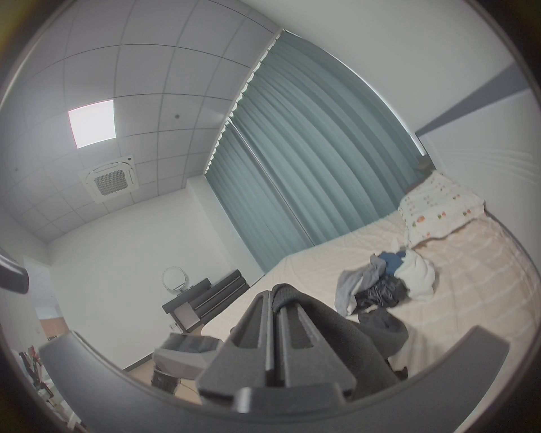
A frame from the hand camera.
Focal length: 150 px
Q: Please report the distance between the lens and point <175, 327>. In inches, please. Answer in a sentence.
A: Point <175, 327> sits 82 inches from the camera.
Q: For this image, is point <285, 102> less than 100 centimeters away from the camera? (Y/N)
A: N
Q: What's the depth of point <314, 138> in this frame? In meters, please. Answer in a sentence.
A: Looking through the camera, point <314, 138> is about 1.56 meters away.
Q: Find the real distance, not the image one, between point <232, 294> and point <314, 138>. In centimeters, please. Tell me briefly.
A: Straight-line distance, point <232, 294> to point <314, 138>: 304 centimeters.
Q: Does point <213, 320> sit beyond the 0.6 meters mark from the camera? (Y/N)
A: Y
